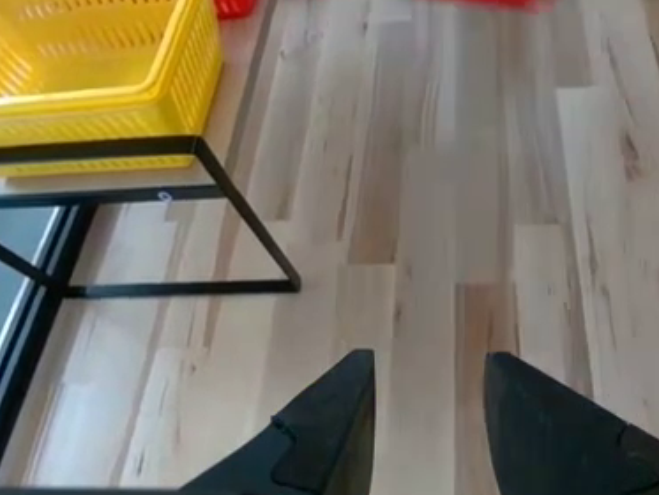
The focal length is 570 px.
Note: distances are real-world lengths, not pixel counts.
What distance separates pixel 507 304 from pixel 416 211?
110mm

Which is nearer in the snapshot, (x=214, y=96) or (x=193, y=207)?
(x=214, y=96)

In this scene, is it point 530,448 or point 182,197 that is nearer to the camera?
point 530,448

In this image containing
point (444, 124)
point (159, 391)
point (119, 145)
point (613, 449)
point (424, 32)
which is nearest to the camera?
point (613, 449)

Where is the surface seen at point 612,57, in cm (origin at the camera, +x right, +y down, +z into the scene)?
(25.5, -17.1, 49.9)

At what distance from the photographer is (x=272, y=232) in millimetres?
480

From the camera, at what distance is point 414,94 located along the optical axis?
530 millimetres

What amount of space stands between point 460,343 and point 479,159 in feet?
0.55

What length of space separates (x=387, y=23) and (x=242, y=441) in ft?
1.42

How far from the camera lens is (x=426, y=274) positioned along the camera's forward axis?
1.388ft

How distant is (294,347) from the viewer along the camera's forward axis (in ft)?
1.36

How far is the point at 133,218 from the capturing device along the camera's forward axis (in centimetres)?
52.6

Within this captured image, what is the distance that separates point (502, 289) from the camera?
0.40 meters

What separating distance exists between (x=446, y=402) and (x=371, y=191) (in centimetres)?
19.0

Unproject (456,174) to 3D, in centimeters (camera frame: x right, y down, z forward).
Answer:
(10.6, -6.0, 46.9)

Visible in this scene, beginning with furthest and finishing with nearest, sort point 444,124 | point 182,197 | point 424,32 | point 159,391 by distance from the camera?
point 424,32, point 444,124, point 159,391, point 182,197

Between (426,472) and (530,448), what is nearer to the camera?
(530,448)

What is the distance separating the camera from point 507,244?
0.42m

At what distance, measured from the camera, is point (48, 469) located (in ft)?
1.34

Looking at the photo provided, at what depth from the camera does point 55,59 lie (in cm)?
38.9

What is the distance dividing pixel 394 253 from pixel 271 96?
0.753ft

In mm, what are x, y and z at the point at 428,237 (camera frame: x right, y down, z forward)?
(77, -7, 441)

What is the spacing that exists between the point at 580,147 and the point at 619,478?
44.6 centimetres
